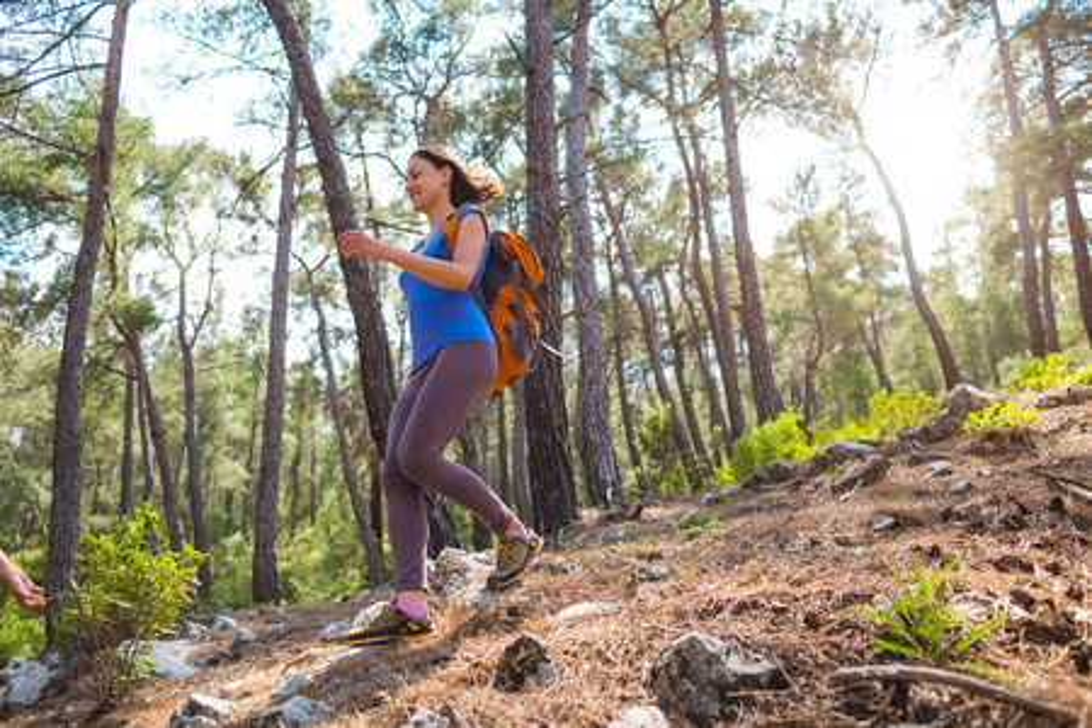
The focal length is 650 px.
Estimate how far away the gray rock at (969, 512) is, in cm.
244.5
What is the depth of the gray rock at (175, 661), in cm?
382.0
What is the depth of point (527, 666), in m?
1.792
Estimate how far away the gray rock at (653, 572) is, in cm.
258.5
